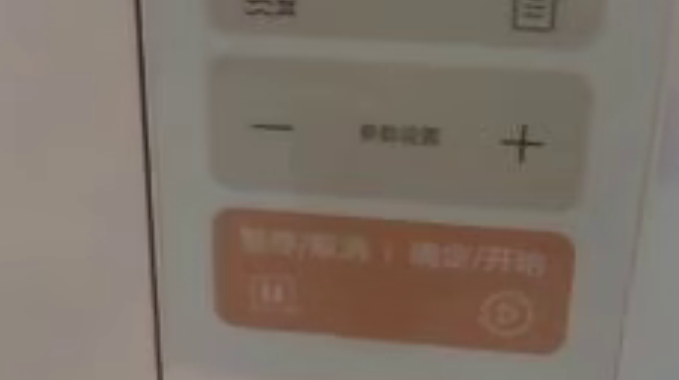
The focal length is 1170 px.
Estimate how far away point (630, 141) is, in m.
0.175
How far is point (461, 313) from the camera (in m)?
0.195
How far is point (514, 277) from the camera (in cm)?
19.0
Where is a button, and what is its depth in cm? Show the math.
Location: (300, 129)
Endpoints: (212, 124), (586, 143)
Size in the image = sqrt((586 - 212)^2 + (143 - 124)^2) = 374 px
Physical size ≈ 5.8 cm
Distance from the camera = focal length * physical size / size in the image = 1170 * 5.8 / 374 = 18.1 cm
